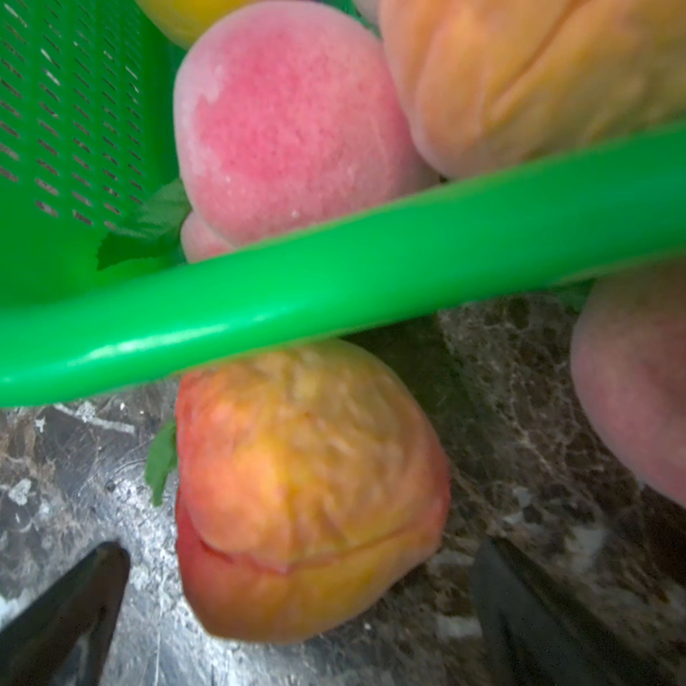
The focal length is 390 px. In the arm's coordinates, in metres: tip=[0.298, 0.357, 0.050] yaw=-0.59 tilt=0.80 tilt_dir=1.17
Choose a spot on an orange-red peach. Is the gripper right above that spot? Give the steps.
Orange-red peach: pixel (308, 493)
Going straight down, the gripper lands at: (304, 559)
Error right in the picture ≈ 0.005 m
Error up in the picture ≈ 0.016 m
Picture right, in the arm's axes = (cos(yaw), sin(yaw)) = (cos(-0.59), sin(-0.59)) = (0.831, -0.556)
Picture up, in the arm's axes = (-sin(yaw), cos(yaw)) = (0.556, 0.831)
Move = error right × picture right + error up × picture up = 0.005 × (0.831, -0.556) + 0.016 × (0.556, 0.831) = (0.013, 0.011) m
Target = tip + move = (0.298, 0.357) + (0.013, 0.011) = (0.311, 0.368) m
Length of the move = √(0.013² + 0.011²) = 0.017 m
Lined up (within 0.02 m)? 0.017 < 0.02, so yes
